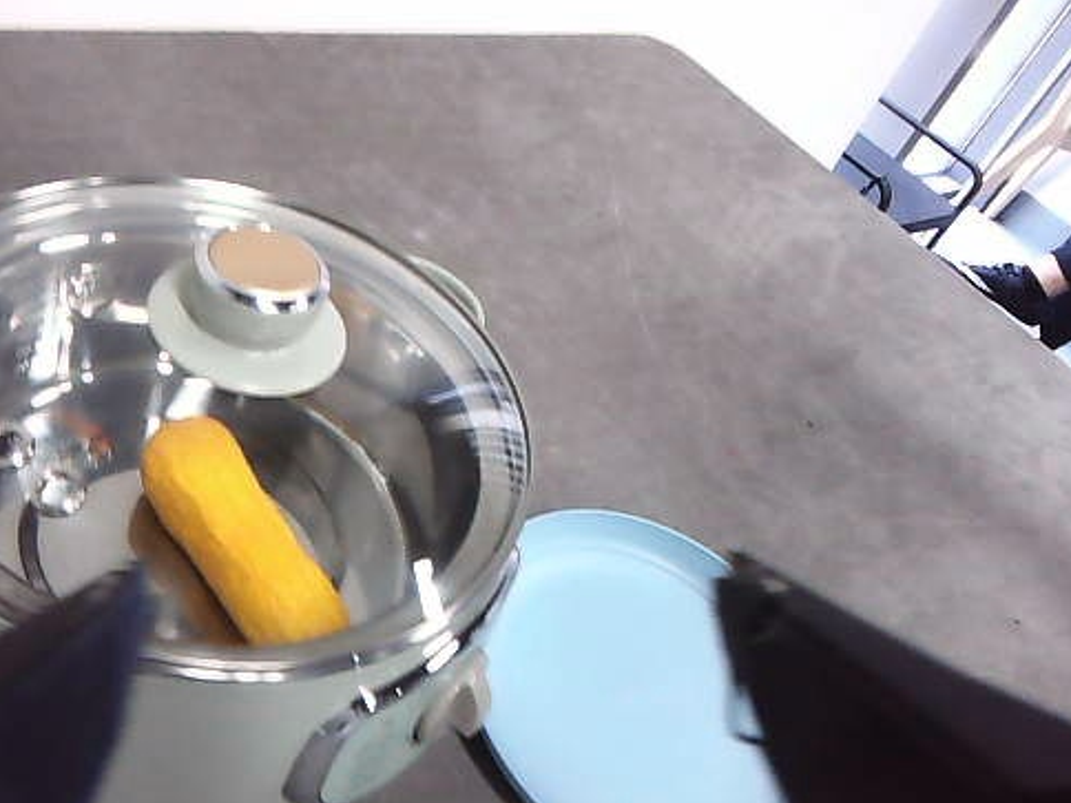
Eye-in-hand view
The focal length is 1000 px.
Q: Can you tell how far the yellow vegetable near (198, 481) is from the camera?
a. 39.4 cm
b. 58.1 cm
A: a
